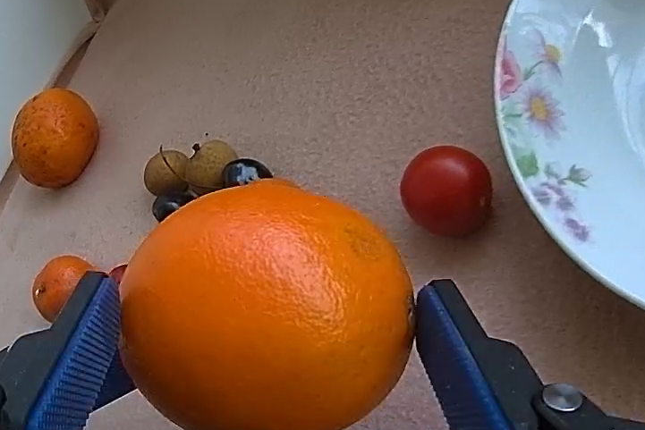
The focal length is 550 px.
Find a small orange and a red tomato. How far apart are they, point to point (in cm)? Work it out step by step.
Small orange: pixel (56, 127), depth ≈ 36.2 cm
Red tomato: pixel (444, 183), depth ≈ 17.7 cm
Offset across the image ≈ 20.3 cm
Depth offset = 36.2 − 17.7 = 18.5 cm
Straight-line distance = √(offset across the image² + depth offset²) = √(20.3² + 18.5²) = 27.5 cm
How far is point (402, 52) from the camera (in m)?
0.250
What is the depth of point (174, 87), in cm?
36.0
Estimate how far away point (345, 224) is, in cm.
11.3
